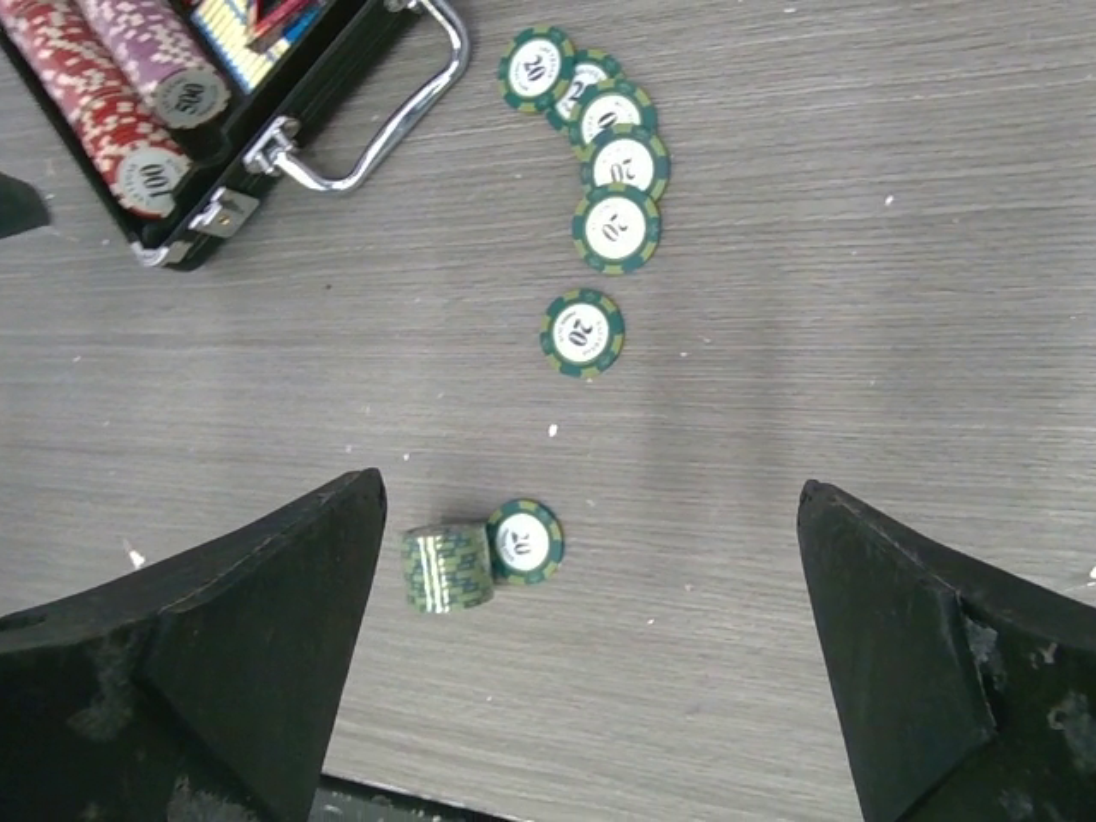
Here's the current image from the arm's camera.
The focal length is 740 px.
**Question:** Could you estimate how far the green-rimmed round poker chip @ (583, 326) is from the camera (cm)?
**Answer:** 33.7 cm

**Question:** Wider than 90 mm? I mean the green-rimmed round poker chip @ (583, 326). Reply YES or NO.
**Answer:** NO

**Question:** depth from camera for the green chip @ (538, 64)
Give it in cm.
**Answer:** 33.8 cm

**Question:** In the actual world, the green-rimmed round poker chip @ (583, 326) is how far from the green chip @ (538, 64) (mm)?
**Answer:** 122 mm

